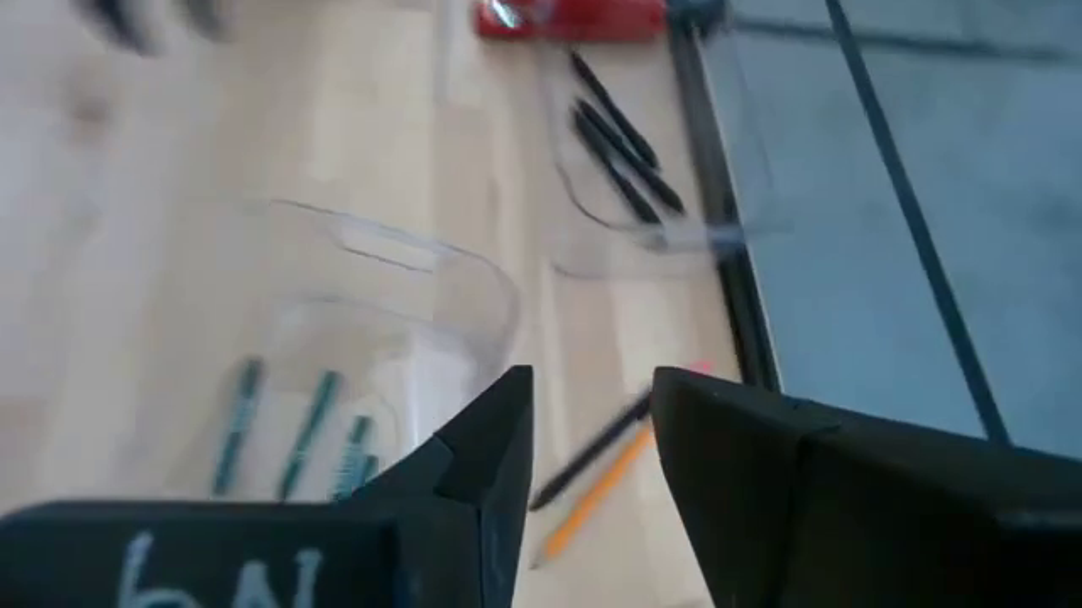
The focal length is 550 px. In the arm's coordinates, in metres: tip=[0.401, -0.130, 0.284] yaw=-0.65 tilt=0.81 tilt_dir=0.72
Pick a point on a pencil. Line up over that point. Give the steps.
Pencil: pixel (562, 537)
Spot straight below the gripper: (469, 507)
Error right in the picture ≈ 0.065 m
Error up in the picture ≈ -0.019 m
Picture right, in the arm's axes = (cos(yaw), sin(yaw)) = (cos(-0.65), sin(-0.65)) = (0.796, -0.605)
Picture up, in the arm's axes = (-sin(yaw), cos(yaw)) = (0.605, 0.796)
Move = error right × picture right + error up × picture up = 0.065 × (0.796, -0.605) + (-0.019) × (0.605, 0.796) = (0.040, -0.054) m
Goal = tip + move = (0.401, -0.130) + (0.040, -0.054) = (0.441, -0.184) m
Length of the move = √(0.040² + (-0.054)²) = 0.067 m
Already lined up (within 0.02 m)? 0.067 ≥ 0.02, so no
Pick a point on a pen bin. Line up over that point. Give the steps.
Pen bin: pixel (606, 245)
Spot straight below the gripper: (469, 507)
Error right in the picture ≈ 0.104 m
Error up in the picture ≈ 0.212 m
Picture right, in the arm's axes = (cos(yaw), sin(yaw)) = (cos(-0.65), sin(-0.65)) = (0.796, -0.605)
Picture up, in the arm's axes = (-sin(yaw), cos(yaw)) = (0.605, 0.796)
Move = error right × picture right + error up × picture up = 0.104 × (0.796, -0.605) + 0.212 × (0.605, 0.796) = (0.211, 0.106) m
Goal = tip + move = (0.401, -0.130) + (0.211, 0.106) = (0.612, -0.024) m
Length of the move = √(0.211² + 0.106²) = 0.236 m
Already lined up (within 0.02 m)? 0.236 ≥ 0.02, so no
